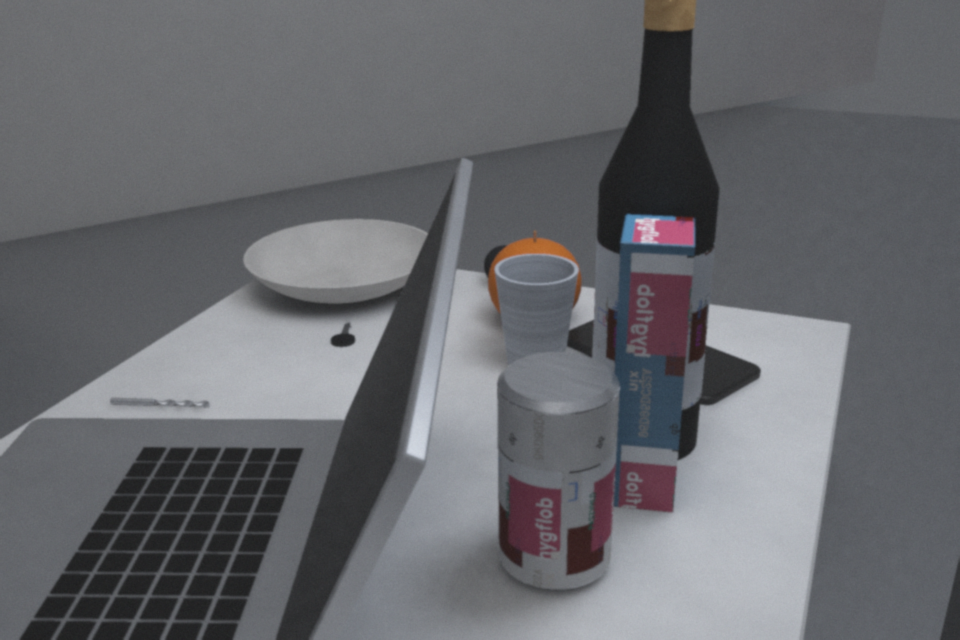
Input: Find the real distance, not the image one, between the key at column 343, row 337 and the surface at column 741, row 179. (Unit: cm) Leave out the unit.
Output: 321.8
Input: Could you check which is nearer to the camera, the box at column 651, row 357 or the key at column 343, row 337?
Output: box
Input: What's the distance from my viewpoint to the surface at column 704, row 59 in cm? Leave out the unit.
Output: 471.4
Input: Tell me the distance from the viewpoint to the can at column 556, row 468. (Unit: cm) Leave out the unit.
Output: 51.4
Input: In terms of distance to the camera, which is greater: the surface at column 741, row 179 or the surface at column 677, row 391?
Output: surface at column 741, row 179
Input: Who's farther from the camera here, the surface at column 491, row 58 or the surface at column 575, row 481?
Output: surface at column 491, row 58
